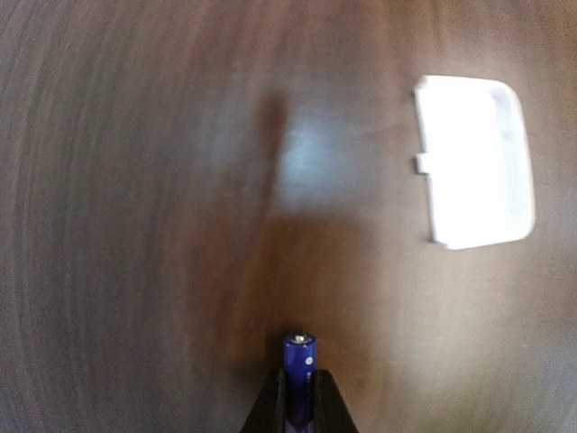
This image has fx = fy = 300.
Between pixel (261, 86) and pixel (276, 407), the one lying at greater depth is pixel (261, 86).
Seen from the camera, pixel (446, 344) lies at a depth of 9.9 cm.
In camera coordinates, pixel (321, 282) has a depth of 9.9 cm.
